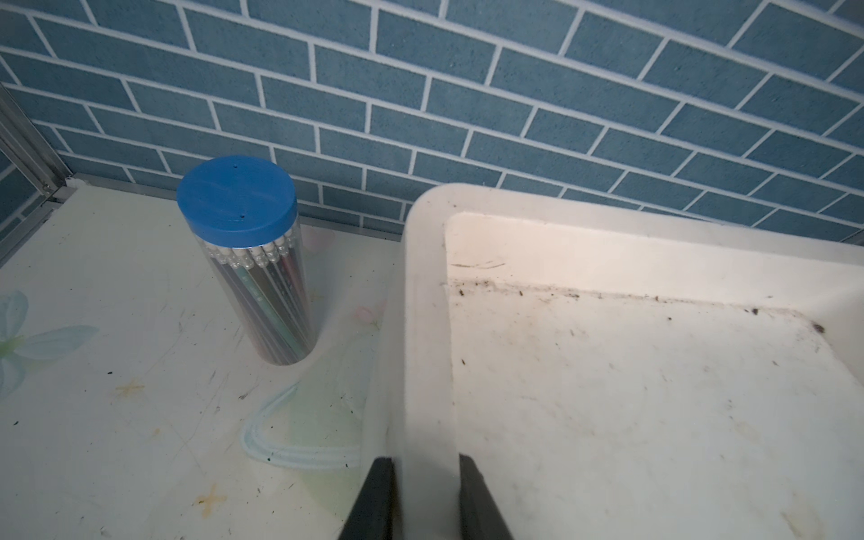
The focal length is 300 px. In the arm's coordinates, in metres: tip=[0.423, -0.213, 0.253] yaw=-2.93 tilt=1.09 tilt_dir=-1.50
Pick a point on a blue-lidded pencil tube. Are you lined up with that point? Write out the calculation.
Blue-lidded pencil tube: at (235, 194)
Spot straight below the gripper: (422, 460)
Offset right in the picture ≈ -0.110 m
Offset up in the picture ≈ 0.144 m
Picture right, in the arm's axes = (cos(yaw), sin(yaw)) = (cos(-2.93), sin(-2.93)) = (-0.978, -0.210)
Picture up, in the arm's axes = (-sin(yaw), cos(yaw)) = (0.210, -0.978)
Move = offset right × picture right + offset up × picture up = -0.110 × (-0.978, -0.210) + 0.144 × (0.210, -0.978) = (0.138, -0.118) m
New position = tip + move = (0.423, -0.213) + (0.138, -0.118) = (0.561, -0.331) m
Length of the move = √(0.138² + (-0.118)²) = 0.182 m
Lined up (within 0.02 m)? 0.182 ≥ 0.02, so no
